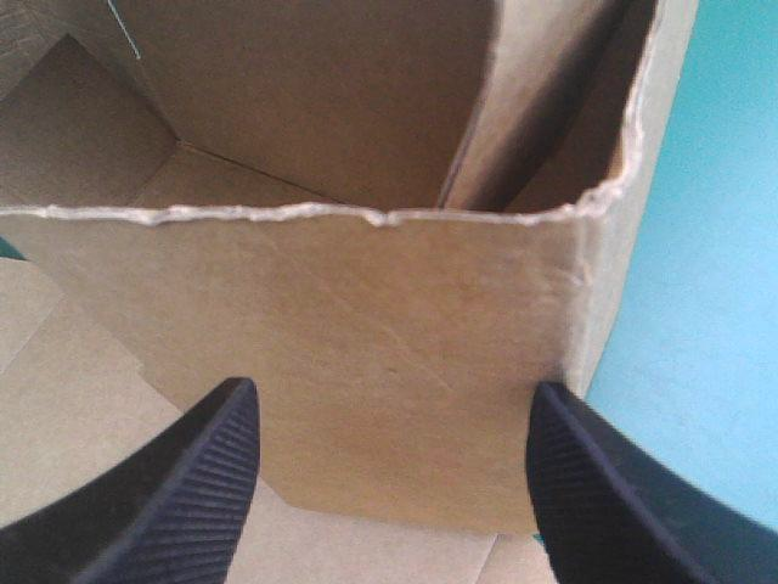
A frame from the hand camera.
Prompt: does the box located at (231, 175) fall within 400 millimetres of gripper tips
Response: Yes.

